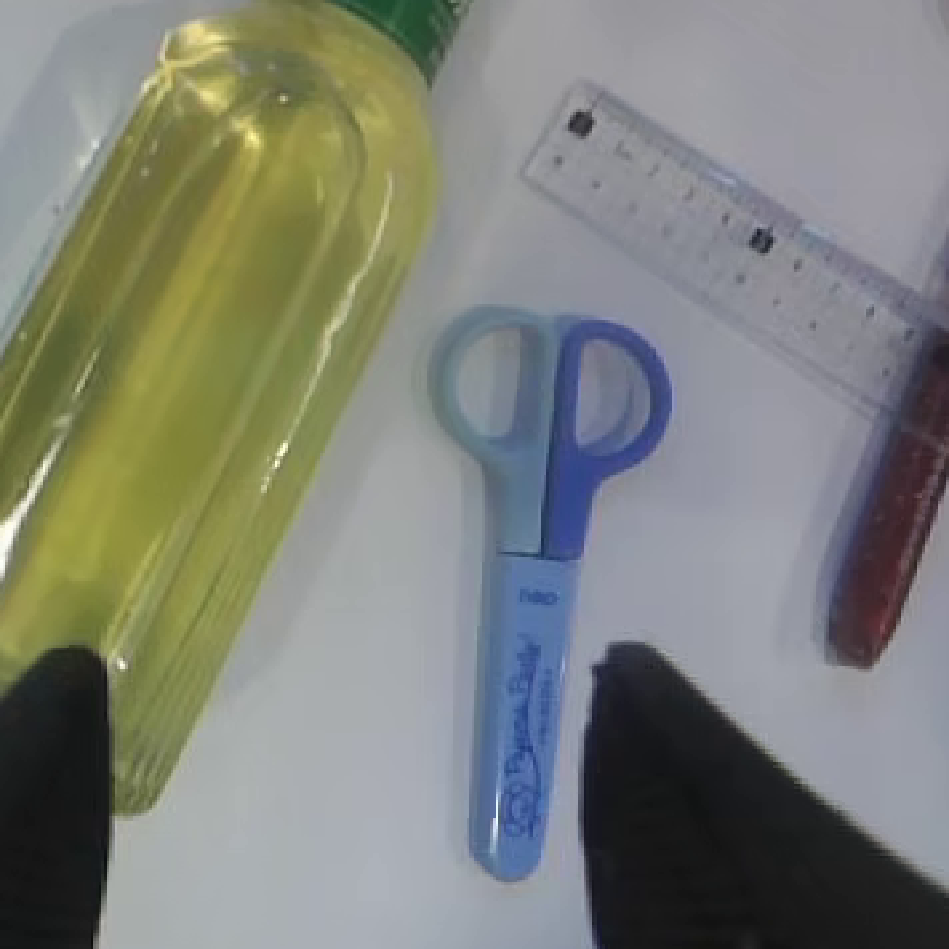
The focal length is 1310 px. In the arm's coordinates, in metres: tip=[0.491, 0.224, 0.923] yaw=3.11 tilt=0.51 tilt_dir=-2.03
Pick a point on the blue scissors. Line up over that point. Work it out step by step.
Blue scissors: at (539, 518)
Where the gripper would land: (202, 632)
Gap right in the image ≈ 0.079 m
Gap up in the image ≈ 0.020 m
Image right, in the arm's axes = (cos(yaw), sin(yaw)) = (cos(3.11), sin(3.11)) = (-1.000, 0.032)
Image up, in the arm's axes = (-sin(yaw), cos(yaw)) = (-0.032, -1.000)
Move = gap right × image right + gap up × image up = 0.079 × (-1.000, 0.032) + 0.020 × (-0.032, -1.000) = (-0.080, -0.017) m
New position = tip + move = (0.491, 0.224) + (-0.080, -0.017) = (0.411, 0.207) m
Length of the move = √((-0.080)² + (-0.017)²) = 0.082 m
Lined up before the move (within 0.02 m)? 0.082 ≥ 0.02, so no
